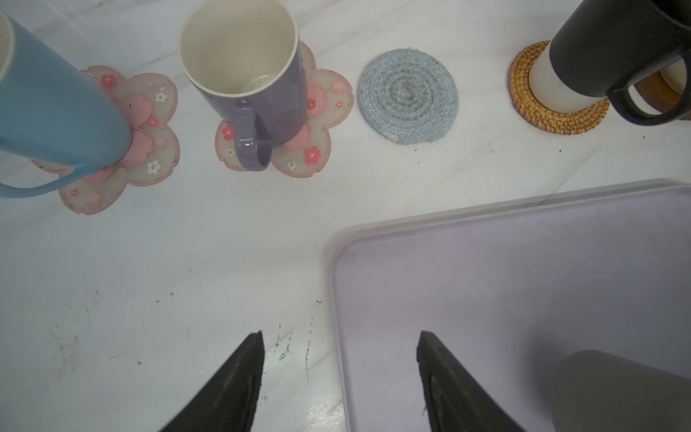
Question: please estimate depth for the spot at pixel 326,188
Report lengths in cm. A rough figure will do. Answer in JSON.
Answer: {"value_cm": 24}

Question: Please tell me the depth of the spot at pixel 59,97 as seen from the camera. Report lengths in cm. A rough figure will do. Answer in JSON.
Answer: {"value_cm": 18}

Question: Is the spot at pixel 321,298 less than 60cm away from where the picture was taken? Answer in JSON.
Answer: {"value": true}

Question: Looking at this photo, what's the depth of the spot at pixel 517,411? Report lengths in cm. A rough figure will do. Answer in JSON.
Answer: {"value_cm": 21}

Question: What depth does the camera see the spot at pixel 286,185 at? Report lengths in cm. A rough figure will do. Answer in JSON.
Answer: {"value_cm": 24}

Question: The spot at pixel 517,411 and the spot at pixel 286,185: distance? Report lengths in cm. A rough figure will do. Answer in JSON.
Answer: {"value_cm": 28}

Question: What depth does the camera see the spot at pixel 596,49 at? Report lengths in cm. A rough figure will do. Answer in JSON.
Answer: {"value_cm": 19}

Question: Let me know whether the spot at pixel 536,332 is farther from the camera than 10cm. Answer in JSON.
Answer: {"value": true}

